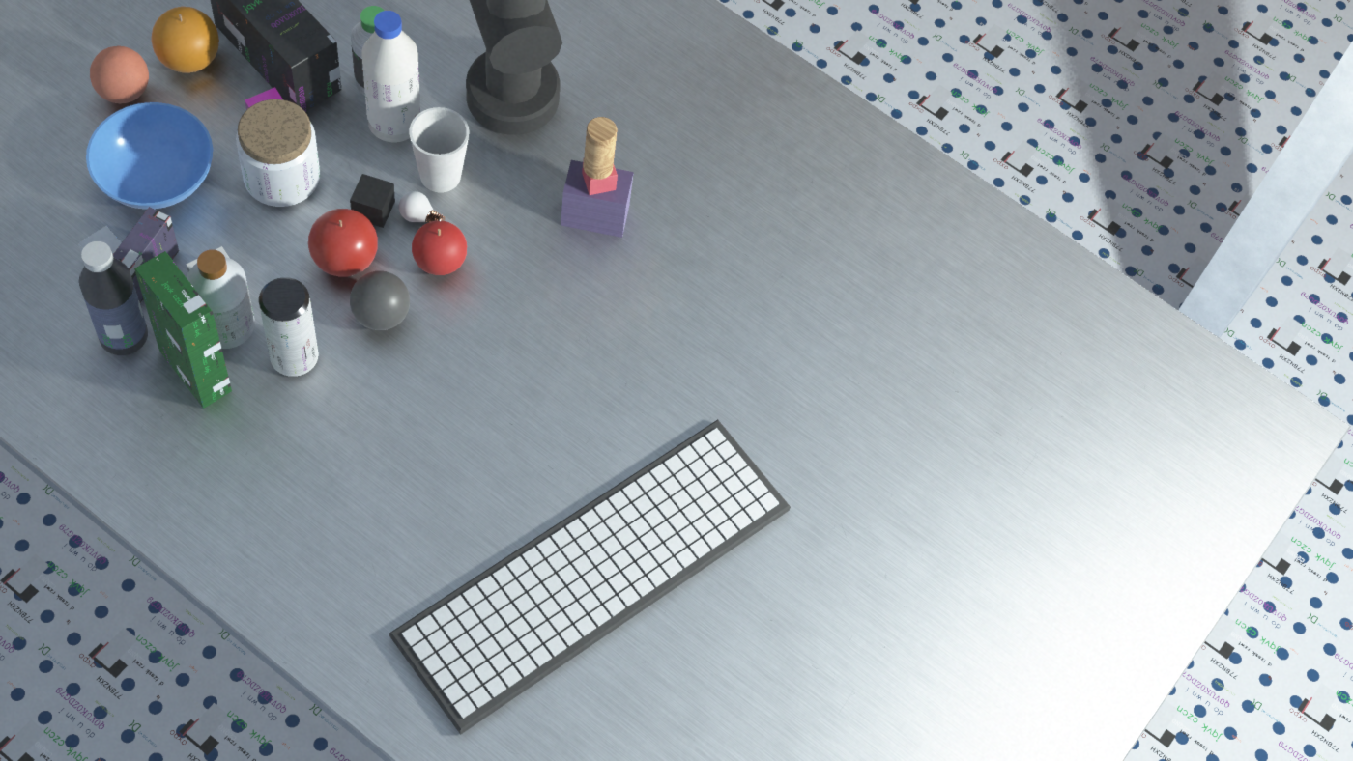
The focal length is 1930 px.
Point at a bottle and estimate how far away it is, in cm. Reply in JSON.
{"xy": [390, 79], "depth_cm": 218.8}
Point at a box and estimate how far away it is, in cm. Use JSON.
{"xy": [184, 328], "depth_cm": 195.8}
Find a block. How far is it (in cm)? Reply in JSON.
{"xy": [373, 199], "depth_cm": 221.2}
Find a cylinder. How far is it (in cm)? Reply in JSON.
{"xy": [599, 148], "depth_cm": 212.2}
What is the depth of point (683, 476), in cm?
211.0
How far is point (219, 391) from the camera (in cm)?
210.8
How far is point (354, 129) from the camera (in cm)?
230.0
